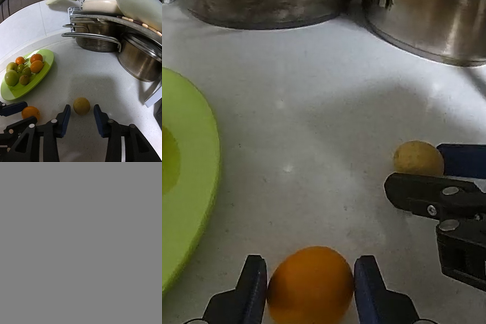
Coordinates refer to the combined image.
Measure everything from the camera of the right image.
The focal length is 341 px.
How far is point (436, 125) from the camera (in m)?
0.224
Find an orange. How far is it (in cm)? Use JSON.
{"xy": [310, 300], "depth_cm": 11.1}
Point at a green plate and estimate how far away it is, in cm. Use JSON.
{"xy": [180, 190], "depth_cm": 15.5}
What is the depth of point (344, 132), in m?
0.211
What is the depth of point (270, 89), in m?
0.236
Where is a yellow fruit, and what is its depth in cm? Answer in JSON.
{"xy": [416, 156], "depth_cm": 17.0}
